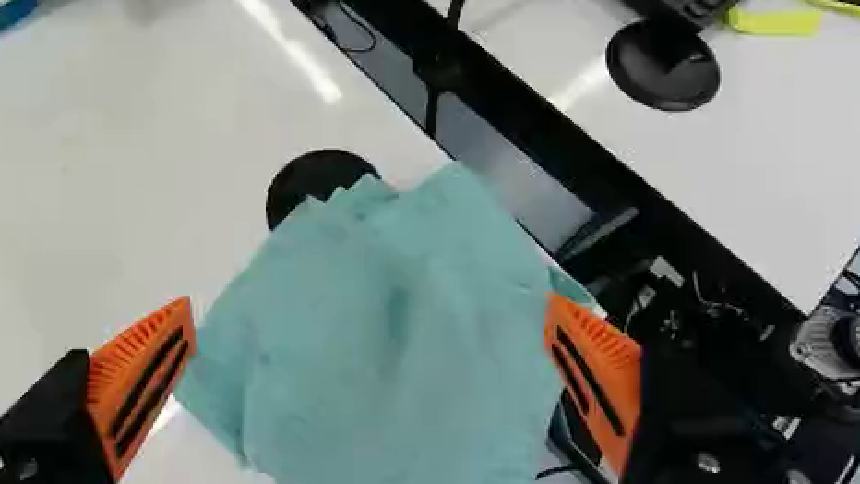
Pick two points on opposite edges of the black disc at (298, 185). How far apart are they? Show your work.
Physical size: about 7.8 cm
Edge pixels: (266, 202), (358, 156)
Apparent size = sqrt((358 - 266)^2 + (202 - 156)^2) = 103 px
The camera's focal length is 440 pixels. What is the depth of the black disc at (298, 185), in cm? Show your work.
Distance = focal length * physical size / apparent size = 440 * 7.8 / 103 = 33.3 cm
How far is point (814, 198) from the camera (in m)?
0.315
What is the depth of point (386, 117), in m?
0.355
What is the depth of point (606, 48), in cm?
36.6
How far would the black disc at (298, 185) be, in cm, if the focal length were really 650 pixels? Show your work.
Distance = focal length * physical size / apparent size = 650 * 7.8 / 103 = 49.2 cm
